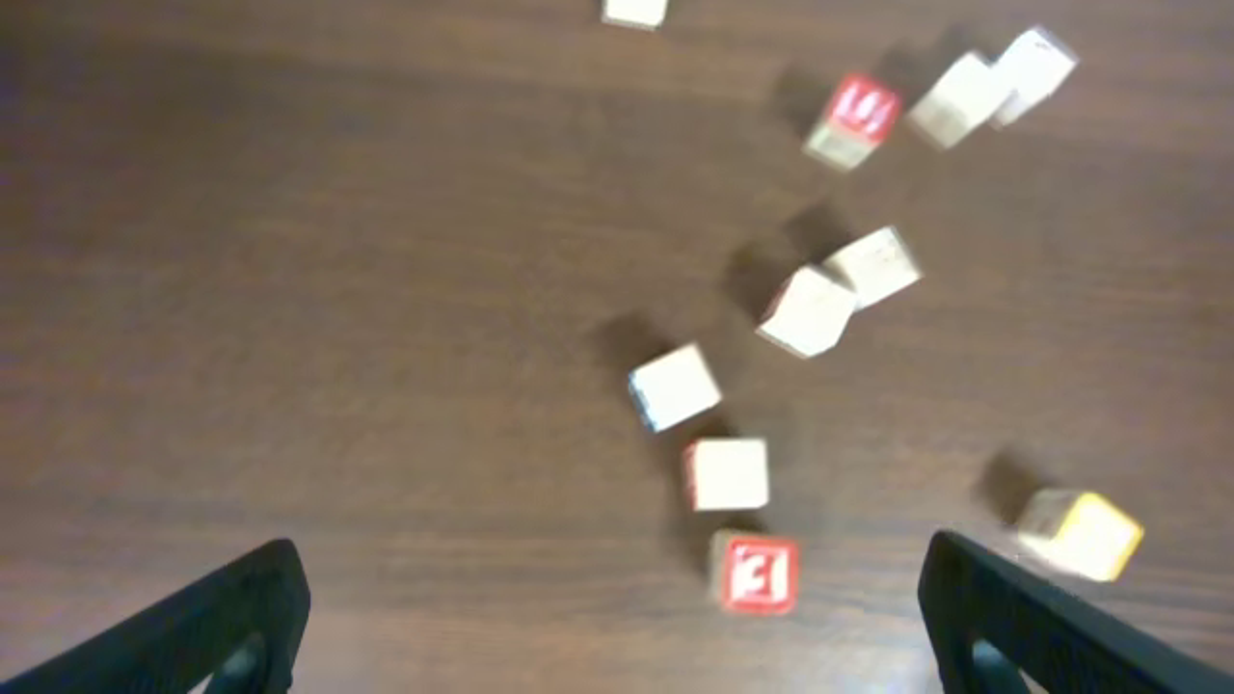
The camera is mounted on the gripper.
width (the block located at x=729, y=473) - 0.038 m.
